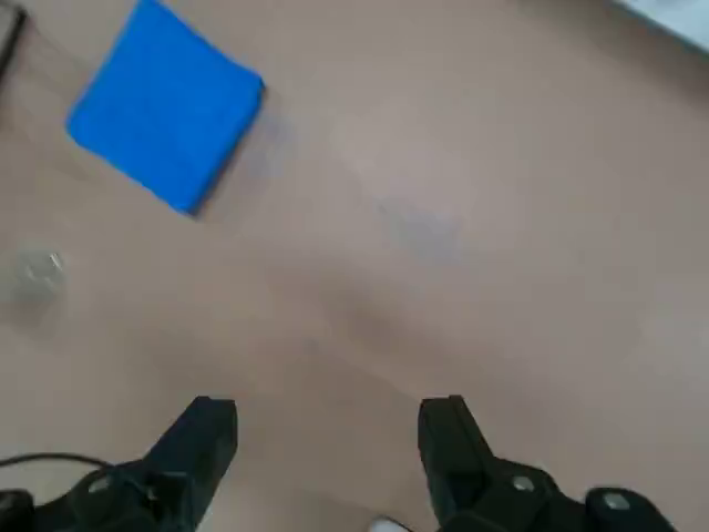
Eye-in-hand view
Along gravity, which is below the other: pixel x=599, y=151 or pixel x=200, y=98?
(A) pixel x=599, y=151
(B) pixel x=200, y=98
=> (A) pixel x=599, y=151
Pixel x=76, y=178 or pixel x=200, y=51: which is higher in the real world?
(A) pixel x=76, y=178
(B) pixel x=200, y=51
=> (B) pixel x=200, y=51
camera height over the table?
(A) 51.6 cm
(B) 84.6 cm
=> (A) 51.6 cm
